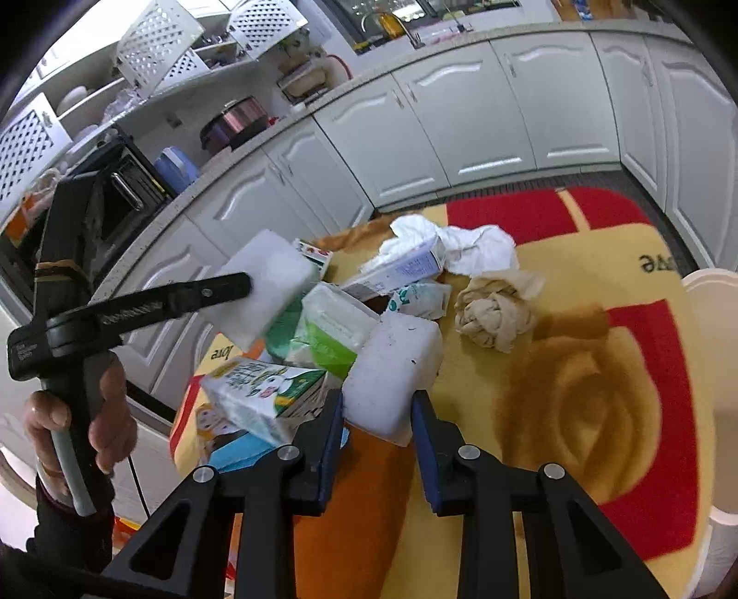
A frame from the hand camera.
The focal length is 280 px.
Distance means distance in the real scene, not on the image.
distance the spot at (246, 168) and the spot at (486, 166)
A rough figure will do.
105 centimeters
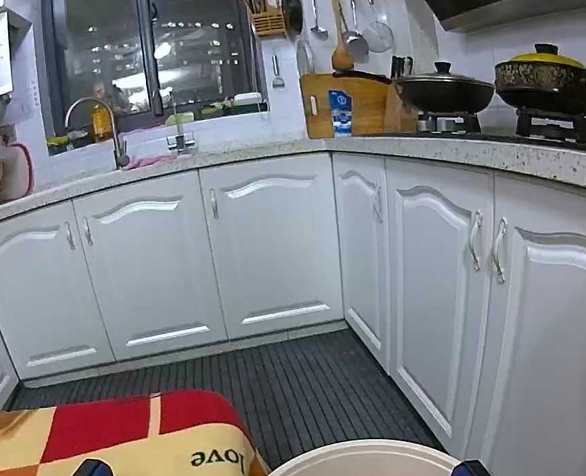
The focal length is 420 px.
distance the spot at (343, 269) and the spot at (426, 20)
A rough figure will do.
115 centimeters
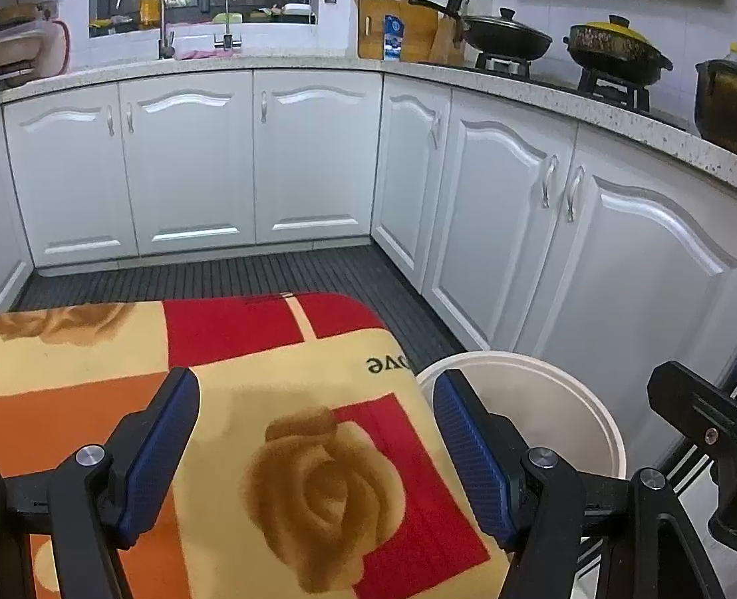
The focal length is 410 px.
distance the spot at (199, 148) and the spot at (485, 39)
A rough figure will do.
101 centimeters
